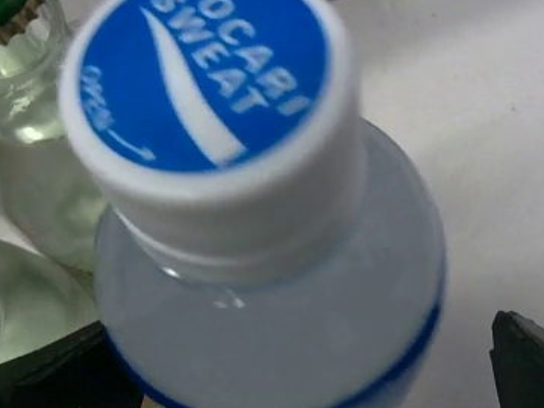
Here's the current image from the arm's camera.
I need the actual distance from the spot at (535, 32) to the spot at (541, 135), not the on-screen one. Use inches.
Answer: Around 2.5 inches, point to point.
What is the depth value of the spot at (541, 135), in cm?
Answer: Roughly 27.9 centimeters.
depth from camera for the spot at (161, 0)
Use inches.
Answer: Somewhere near 2.9 inches.
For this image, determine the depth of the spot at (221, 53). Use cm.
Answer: I'd estimate 6.9 centimeters.
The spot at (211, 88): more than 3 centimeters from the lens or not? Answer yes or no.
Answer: yes
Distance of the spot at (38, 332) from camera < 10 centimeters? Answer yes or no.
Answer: no
